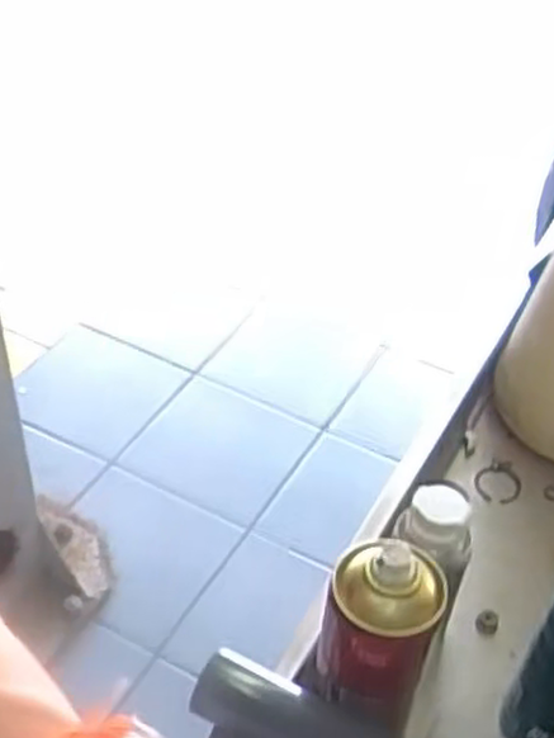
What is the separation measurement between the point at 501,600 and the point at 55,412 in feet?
4.291

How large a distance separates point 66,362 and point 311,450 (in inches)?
21.15

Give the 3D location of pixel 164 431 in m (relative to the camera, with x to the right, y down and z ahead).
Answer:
(-0.224, 0.129, 1.854)

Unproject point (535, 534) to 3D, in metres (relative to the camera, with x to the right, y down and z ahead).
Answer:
(0.206, 0.133, 0.734)

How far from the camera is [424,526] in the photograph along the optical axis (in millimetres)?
578

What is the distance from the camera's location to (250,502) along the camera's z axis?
1.748 m

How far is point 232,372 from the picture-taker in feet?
7.983

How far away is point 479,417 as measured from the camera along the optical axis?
0.819 meters

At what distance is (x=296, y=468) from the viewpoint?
1839mm

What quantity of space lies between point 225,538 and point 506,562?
1021 mm

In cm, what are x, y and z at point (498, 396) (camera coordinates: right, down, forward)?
(18.9, 2.5, 80.0)

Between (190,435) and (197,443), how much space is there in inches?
0.87

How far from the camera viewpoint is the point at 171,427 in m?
1.865

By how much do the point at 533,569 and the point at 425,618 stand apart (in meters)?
0.265

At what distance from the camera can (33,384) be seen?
189.0 cm

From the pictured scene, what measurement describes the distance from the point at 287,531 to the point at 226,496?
5.51 inches

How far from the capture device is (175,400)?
1896 millimetres

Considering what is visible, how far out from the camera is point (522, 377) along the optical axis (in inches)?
30.31
